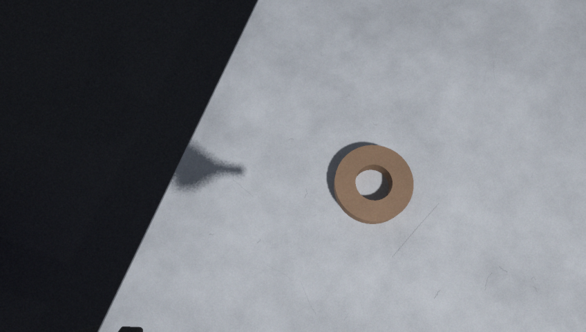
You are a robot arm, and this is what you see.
Between the spot at pixel (316, 89) and the spot at pixel (115, 218), which is nearer the lens?
It looks like the spot at pixel (316, 89) is nearer.
Which is further into the scene, the spot at pixel (266, 138) or the spot at pixel (81, 102)?
the spot at pixel (81, 102)
How far does the camera sit from the spot at pixel (40, 202)?
Around 1.37 m.
In this picture, how far from the camera is the spot at pixel (18, 292)?
I'd estimate 1.30 m.
the depth at the spot at pixel (116, 93)?
It's roughly 1.46 m from the lens.
Any idea how far the spot at pixel (115, 218) is from the spot at pixel (18, 292)?
roughly 0.37 m
